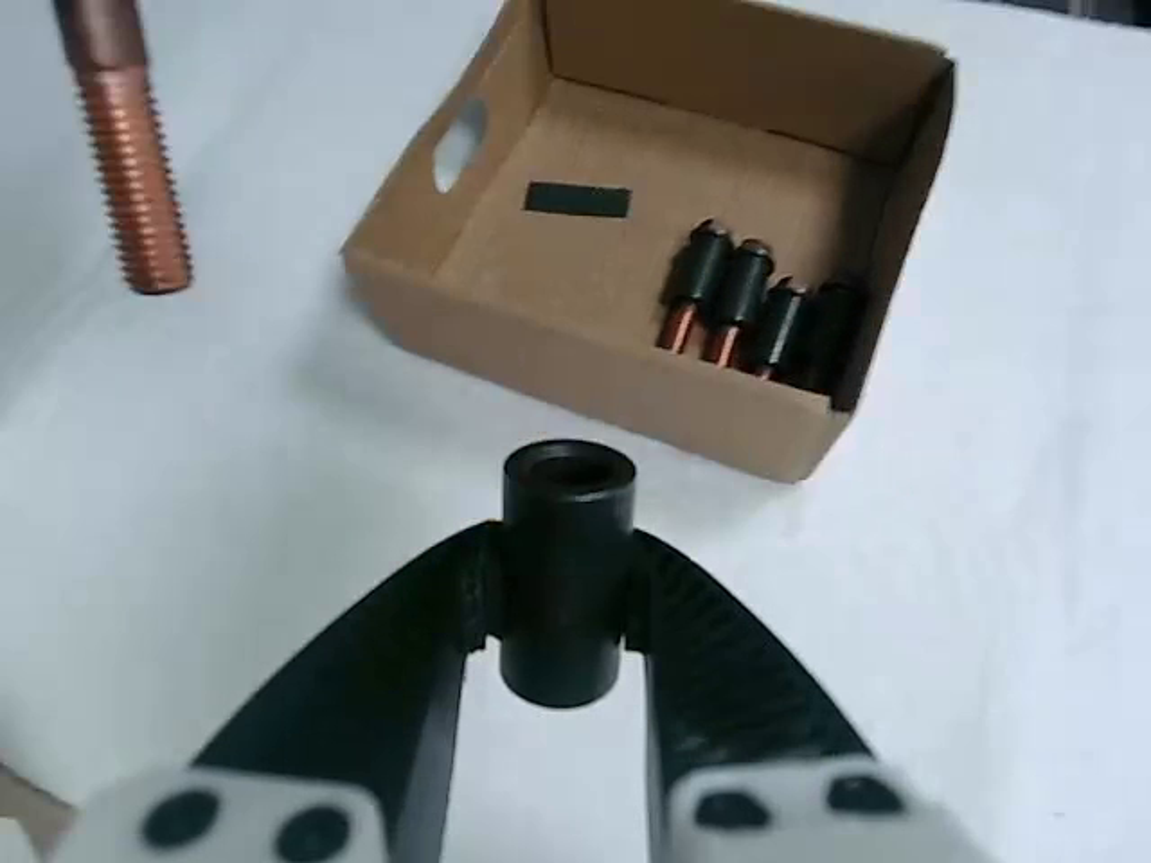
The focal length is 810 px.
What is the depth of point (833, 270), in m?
0.358
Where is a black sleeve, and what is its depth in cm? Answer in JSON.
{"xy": [567, 522], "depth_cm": 12.4}
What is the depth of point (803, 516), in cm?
30.9
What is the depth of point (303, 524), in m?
0.320
